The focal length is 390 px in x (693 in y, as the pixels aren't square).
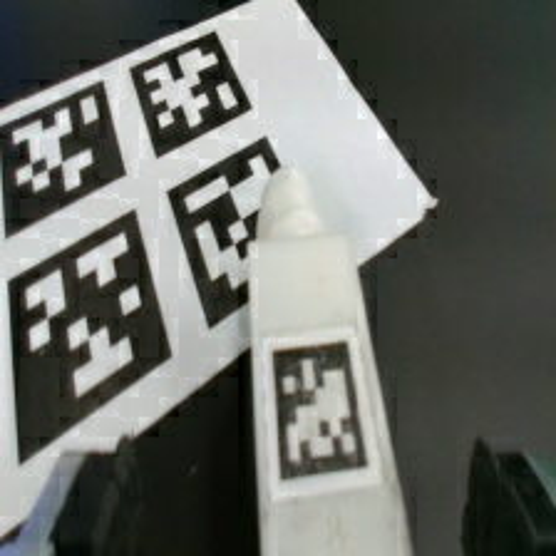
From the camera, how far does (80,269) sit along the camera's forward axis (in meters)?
0.148

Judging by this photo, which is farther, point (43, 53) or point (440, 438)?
point (43, 53)

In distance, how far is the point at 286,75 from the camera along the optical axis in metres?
0.203

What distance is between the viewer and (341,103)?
193mm

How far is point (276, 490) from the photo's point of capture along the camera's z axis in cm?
8.3

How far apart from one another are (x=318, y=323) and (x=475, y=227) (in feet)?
0.301

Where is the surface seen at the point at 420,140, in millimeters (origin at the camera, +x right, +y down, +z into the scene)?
(64, -35, 182)

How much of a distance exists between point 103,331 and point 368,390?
9.3 cm

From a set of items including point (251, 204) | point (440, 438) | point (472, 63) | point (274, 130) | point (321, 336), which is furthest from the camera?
point (472, 63)

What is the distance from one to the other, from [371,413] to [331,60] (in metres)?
0.144

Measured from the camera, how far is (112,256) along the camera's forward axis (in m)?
0.151

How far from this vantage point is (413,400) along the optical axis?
0.127m

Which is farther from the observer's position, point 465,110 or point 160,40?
point 160,40

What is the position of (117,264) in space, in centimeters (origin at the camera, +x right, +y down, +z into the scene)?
(-6.2, -0.2, 14.9)

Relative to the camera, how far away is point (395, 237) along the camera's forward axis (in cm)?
15.6

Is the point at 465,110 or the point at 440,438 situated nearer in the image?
the point at 440,438

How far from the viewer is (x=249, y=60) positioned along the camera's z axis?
208mm

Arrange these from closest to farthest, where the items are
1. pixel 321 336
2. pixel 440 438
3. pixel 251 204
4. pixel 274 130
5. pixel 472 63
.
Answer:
pixel 321 336 → pixel 440 438 → pixel 251 204 → pixel 274 130 → pixel 472 63

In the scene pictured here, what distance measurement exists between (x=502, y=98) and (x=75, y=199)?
0.201 m

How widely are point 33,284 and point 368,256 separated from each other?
4.94 inches

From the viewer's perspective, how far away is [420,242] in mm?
155

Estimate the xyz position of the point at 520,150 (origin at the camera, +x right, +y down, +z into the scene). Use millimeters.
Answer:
(108, -32, 179)

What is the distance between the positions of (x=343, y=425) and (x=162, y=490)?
5.7 centimetres
